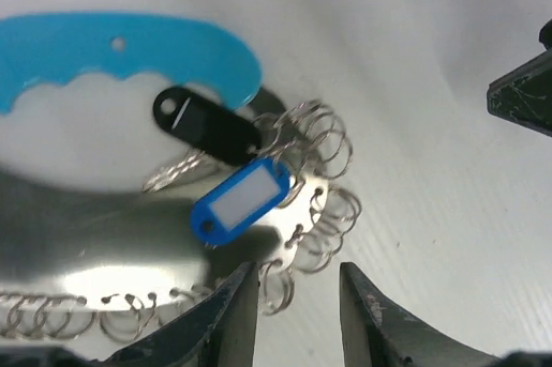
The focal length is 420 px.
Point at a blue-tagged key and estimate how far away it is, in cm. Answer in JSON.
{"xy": [226, 212], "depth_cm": 18.2}
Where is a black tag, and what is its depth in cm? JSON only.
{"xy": [183, 113], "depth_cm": 17.7}
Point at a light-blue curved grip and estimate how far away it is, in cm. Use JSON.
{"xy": [16, 52], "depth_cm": 16.0}
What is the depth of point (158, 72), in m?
0.17
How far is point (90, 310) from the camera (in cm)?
18.2
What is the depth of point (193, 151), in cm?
18.3
